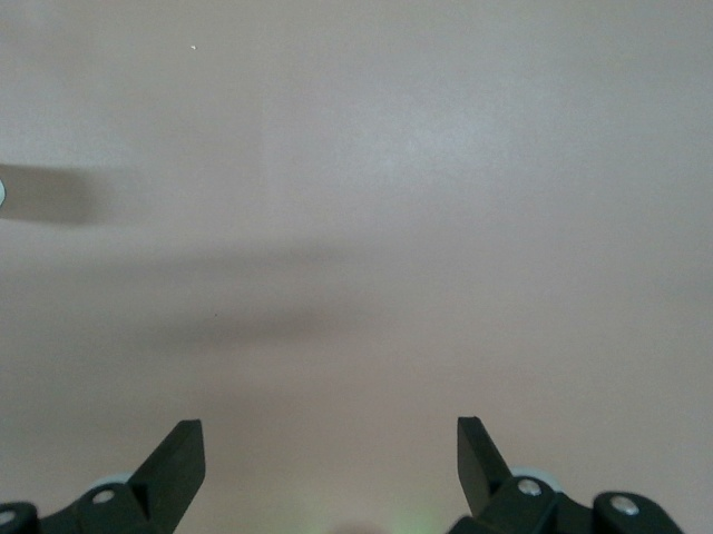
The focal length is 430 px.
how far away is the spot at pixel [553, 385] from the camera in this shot It's roughly 65 cm from the lens.
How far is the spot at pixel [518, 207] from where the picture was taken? Around 60 cm.
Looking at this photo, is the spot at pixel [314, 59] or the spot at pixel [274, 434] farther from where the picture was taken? The spot at pixel [274, 434], it's more distant.
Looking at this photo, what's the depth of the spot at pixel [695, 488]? About 68 cm from the camera.
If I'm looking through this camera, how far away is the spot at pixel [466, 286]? 62 cm from the camera.
